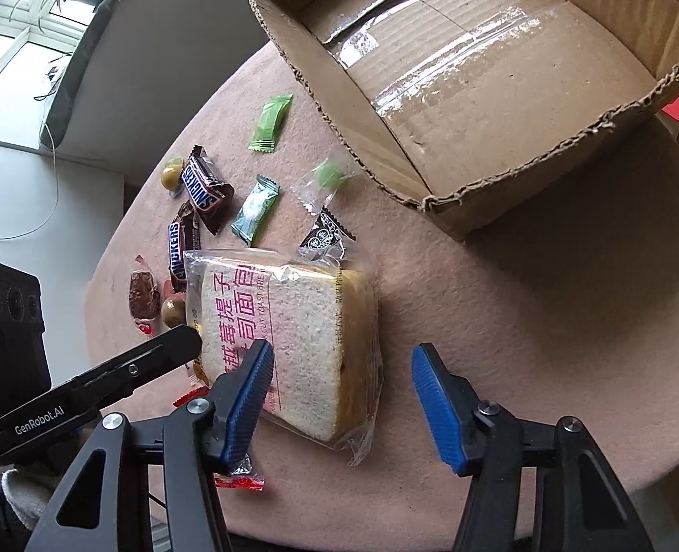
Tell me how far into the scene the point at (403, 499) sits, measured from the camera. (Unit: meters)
About 0.132 meters
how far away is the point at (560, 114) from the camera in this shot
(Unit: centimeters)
About 9.8 centimeters
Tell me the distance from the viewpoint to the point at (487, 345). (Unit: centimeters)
About 12.1 centimeters
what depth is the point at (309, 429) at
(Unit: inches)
About 5.1 inches
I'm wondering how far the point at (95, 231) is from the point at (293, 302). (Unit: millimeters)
About 794 millimeters
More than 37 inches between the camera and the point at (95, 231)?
No
